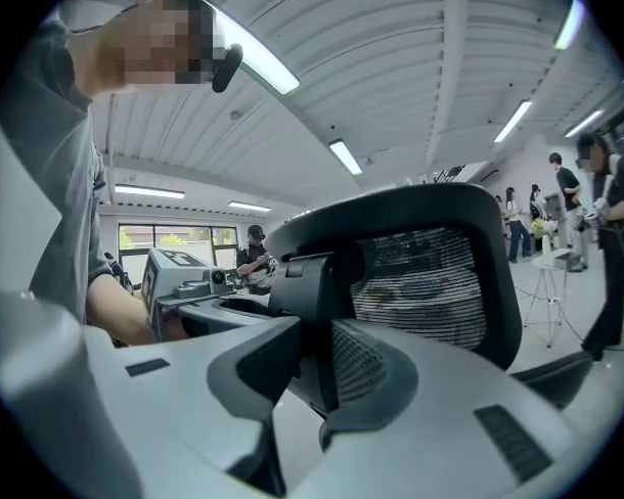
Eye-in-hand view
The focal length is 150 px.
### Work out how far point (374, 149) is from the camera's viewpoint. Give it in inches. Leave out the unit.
101.9

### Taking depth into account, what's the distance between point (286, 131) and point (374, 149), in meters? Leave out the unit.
1.789

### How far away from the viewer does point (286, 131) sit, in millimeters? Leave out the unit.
1882

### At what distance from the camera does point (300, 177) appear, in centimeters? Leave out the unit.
335.5

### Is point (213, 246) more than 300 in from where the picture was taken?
no

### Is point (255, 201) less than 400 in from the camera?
yes

